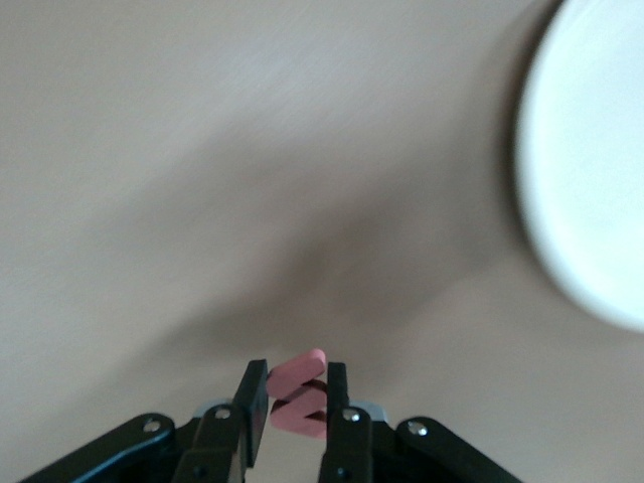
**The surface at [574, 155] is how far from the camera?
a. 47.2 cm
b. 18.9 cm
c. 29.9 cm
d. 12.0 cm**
b.

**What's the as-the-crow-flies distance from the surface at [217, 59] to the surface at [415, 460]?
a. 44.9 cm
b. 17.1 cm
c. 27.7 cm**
b.

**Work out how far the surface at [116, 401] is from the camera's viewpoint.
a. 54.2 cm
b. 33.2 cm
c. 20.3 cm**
c.

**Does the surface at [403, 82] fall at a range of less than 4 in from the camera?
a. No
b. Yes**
a.

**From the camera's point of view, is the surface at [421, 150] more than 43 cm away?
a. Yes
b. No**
b.

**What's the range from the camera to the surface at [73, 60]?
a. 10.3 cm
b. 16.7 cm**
b.

